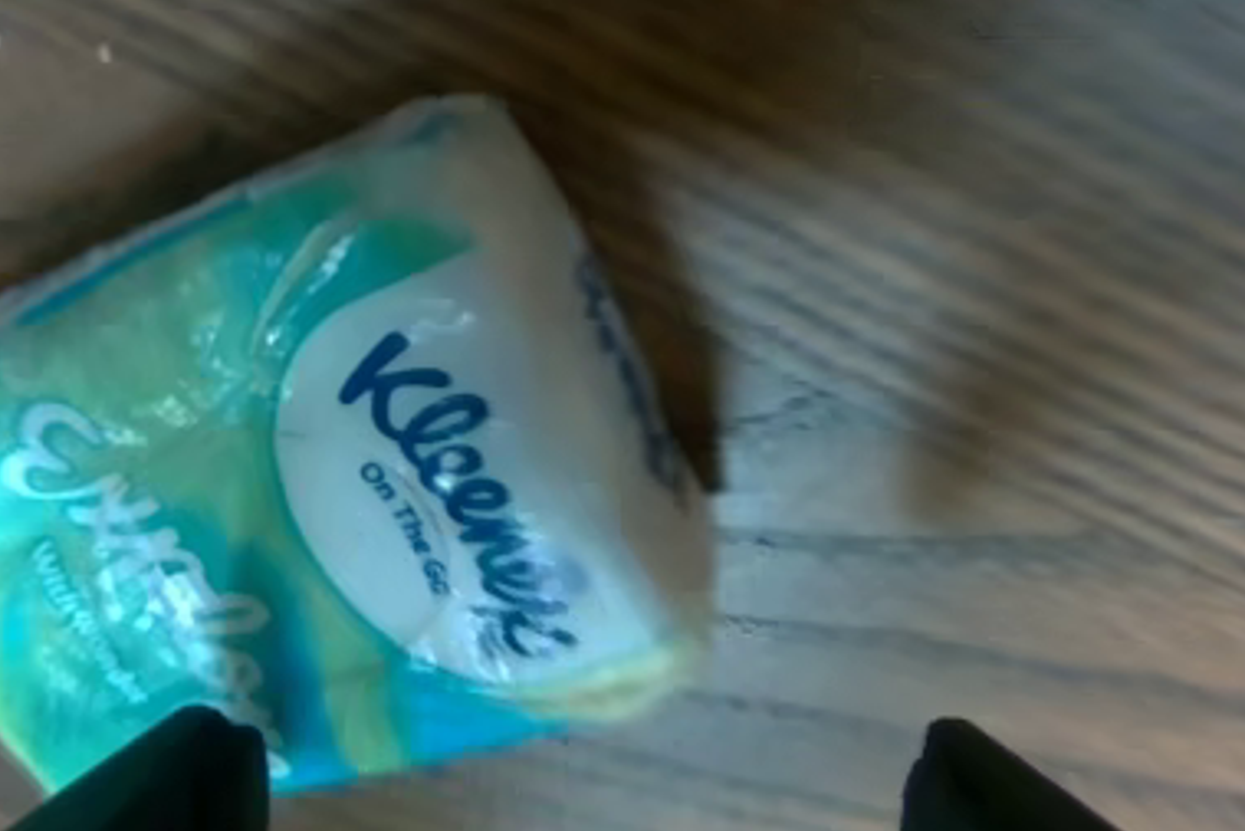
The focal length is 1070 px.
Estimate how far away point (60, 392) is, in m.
0.087
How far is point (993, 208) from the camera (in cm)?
9.2
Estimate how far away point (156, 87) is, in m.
0.098
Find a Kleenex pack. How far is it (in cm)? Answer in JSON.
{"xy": [274, 477], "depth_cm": 8.6}
